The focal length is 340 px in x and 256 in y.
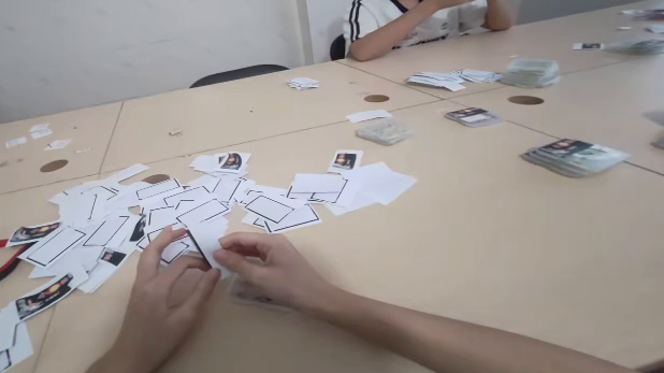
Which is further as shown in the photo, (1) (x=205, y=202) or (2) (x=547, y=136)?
(2) (x=547, y=136)

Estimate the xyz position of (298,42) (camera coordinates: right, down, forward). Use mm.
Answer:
(-187, -1196, 1986)

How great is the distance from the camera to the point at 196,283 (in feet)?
0.987

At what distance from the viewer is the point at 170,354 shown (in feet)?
0.951

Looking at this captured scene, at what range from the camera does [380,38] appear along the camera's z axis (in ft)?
3.385

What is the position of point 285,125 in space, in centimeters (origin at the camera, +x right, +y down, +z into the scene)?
(-9.3, -16.3, 69.0)

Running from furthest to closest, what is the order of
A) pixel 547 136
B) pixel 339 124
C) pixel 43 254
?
1. pixel 339 124
2. pixel 547 136
3. pixel 43 254

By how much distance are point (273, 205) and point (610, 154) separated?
0.449 meters

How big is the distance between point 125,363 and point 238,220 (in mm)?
218

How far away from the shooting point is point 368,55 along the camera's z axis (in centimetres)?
107.2

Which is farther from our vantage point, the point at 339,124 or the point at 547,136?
the point at 339,124

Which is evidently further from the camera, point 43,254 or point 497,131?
point 497,131

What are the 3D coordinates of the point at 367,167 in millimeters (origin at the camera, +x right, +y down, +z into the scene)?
(49, -39, 542)

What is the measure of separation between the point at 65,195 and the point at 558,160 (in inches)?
28.22

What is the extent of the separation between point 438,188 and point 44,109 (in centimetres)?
214.8

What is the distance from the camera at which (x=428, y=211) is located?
46.7 centimetres

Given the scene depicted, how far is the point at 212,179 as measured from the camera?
1.687 ft

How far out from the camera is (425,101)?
0.749 meters

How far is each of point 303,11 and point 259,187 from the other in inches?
75.35

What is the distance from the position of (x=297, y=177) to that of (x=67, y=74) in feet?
6.013

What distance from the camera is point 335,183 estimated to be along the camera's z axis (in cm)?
50.4

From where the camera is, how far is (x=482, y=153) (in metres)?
0.571

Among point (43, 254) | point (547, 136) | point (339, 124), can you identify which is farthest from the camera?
point (339, 124)
